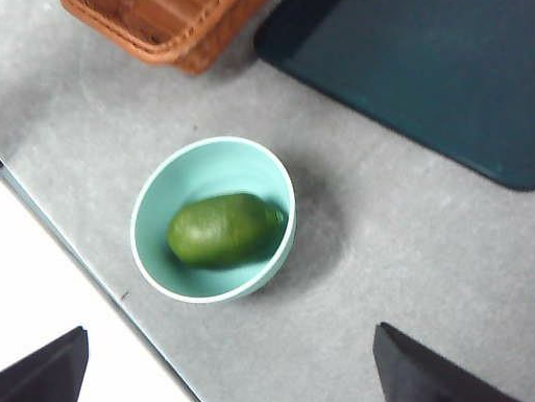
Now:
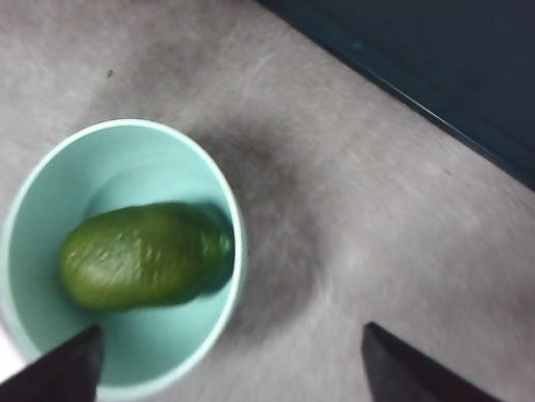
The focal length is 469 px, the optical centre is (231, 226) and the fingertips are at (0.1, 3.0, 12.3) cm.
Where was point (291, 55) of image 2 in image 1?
[320, 109]
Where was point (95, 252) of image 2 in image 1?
[195, 219]
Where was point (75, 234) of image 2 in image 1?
[180, 212]
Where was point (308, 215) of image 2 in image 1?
[335, 205]
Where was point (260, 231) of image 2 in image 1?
[301, 217]
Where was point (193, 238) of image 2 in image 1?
[260, 209]
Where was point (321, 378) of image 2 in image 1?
[349, 310]
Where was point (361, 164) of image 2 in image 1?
[369, 170]
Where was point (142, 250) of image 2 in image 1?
[227, 215]
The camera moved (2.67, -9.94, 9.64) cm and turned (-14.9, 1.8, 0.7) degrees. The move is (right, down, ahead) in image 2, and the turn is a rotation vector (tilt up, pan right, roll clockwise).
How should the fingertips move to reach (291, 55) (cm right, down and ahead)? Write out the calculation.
Same point in image 1: (320, 109)
Lens distortion: small
Without the rotation = (320, 109) rotated by (14.9, -1.8, -0.7) degrees = (311, -33)
Disparity in y = -33 - 55 = -88 px
Pixels from centre = -33 - 226 = -259 px
Depth = (focal length · move down - pixels from centre · move ahead) / disparity = (469 · (-9.94) - (-259) · 9.64) / (-88) = (-4661.86 - (-2496.76)) / (-88) = -2165.1 / (-88) = 24.6 cm
Right of the camera = (x - centre x) · depth / focal length = (291 - 231) · 24.6 / 469 = 3.1 cm
Down from the camera = (y - centre y) · depth / focal length = (55 - 226) · 24.6 / 469 = -9.0 cm
From the fingertips = (right, down, depth) - fingertips = (3.1, -9.0, 24.6) - (0.1, 3.0, 12.3) = (3.0, -12.0, 12.3) cm
Is that point where the fingertips would close? no
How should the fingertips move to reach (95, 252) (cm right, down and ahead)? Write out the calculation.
Same point in image 1: (195, 219)
Lens distortion: small
Without the rotation = (195, 219) rotated by (14.9, -1.8, -0.7) degrees = (178, 94)
Disparity in y = 94 - 252 = -158 px
Pixels from centre = 94 - 226 = -132 px
Depth = (focal length · move down - pixels from centre · move ahead) / disparity = (469 · (-9.94) - (-132) · 9.64) / (-158) = (-4661.86 - (-1272.48)) / (-158) = -3389.38 / (-158) = 21.5 cm
Right of the camera = (x - centre x) · depth / focal length = (95 - 231) · 21.5 / 469 = -6.2 cm
Down from the camera = (y - centre y) · depth / focal length = (252 - 226) · 21.5 / 469 = 1.2 cm
From the fingertips = (right, down, depth) - fingertips = (-6.2, 1.2, 21.5) - (0.1, 3.0, 12.3) = (-6.3, -1.8, 9.2) cm
Is that point where the fingertips would close? no
